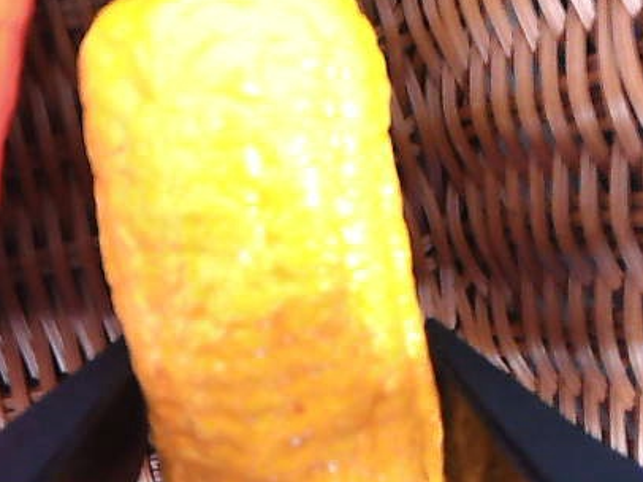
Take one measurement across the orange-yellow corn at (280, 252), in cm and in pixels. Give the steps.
Physical size ≈ 4.0 cm
Edges: (108, 280), (407, 233)
Size in pixels = sqrt((407 - 108)^2 + (280 - 233)^2) = 303 px
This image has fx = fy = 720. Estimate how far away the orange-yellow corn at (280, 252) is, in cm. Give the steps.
Depth = focal length * physical size / size in pixels = 720 * 4.0 / 303 = 9.5 cm
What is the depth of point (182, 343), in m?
0.09
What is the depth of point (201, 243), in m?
0.09
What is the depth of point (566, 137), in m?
0.12
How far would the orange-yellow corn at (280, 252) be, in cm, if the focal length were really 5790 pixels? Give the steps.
Depth = focal length * physical size / size in pixels = 5790 * 4.0 / 303 = 76.4 cm
